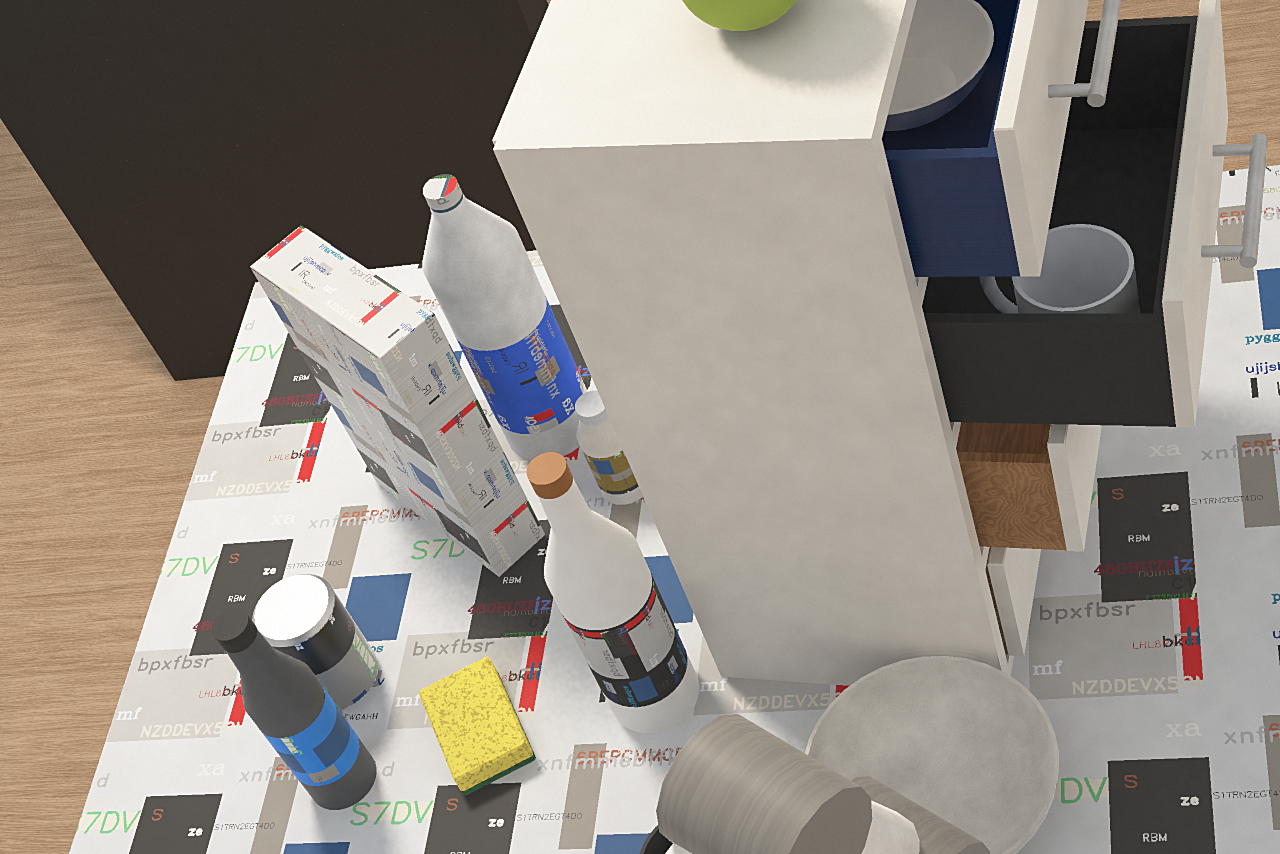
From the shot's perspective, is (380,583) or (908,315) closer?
(908,315)

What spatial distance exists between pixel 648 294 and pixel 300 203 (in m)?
1.655

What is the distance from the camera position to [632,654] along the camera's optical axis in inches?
61.11

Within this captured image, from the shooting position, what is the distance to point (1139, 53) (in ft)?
4.715

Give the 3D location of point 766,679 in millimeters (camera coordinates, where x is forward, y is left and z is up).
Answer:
(1637, -103, -206)

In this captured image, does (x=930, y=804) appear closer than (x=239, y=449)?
Yes

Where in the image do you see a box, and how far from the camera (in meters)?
[400, 397], 1.606 meters

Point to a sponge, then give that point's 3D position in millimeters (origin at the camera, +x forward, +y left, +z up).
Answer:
[476,726], at (1653, 135, -247)

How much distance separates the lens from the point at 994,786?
1514 millimetres

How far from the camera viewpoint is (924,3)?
137.5 cm

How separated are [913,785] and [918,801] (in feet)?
0.048

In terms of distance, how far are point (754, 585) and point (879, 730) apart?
15.3cm

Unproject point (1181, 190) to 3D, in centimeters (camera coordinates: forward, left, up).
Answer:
(127.2, -34.4, 15.0)

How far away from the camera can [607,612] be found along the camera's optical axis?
4.952ft

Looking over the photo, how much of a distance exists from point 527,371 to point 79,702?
1.329m

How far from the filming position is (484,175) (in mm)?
2772

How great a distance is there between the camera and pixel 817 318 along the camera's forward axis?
1.270 metres

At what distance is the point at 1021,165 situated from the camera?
116.3cm
